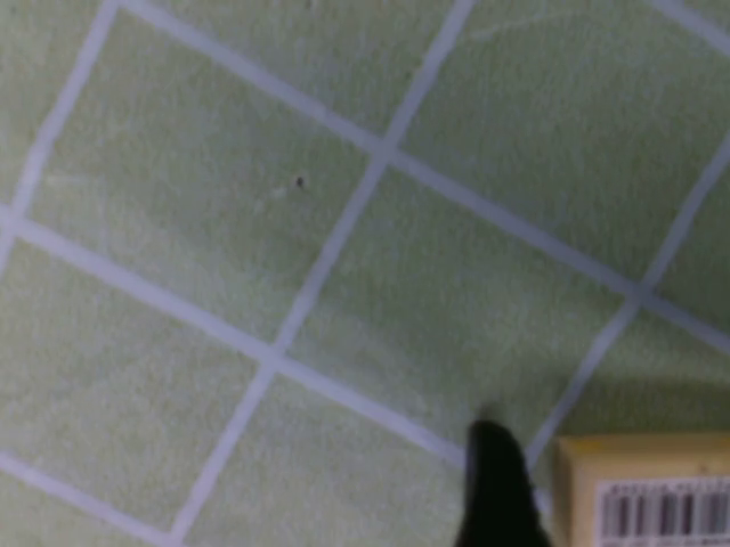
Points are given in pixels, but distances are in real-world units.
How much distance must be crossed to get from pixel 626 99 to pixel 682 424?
61 mm

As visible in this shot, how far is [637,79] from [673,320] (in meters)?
0.043

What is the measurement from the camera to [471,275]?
12.7 cm

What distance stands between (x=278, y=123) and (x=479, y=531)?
0.076 m

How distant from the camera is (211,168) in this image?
12.4cm

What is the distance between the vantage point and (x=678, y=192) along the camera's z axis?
122 millimetres

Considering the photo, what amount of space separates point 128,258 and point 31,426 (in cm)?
3.9

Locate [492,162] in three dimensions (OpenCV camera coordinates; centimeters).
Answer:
(2.3, -2.2, 12.3)

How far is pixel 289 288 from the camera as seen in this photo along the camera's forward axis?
0.420 ft

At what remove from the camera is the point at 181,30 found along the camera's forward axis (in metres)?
0.120

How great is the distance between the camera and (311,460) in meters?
0.134

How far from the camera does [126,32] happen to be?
121mm

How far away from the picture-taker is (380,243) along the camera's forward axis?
0.414ft

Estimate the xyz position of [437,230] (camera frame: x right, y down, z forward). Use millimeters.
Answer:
(14, -10, 125)

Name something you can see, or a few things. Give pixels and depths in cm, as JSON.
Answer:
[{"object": "eraser", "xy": [650, 494], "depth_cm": 11.9}]
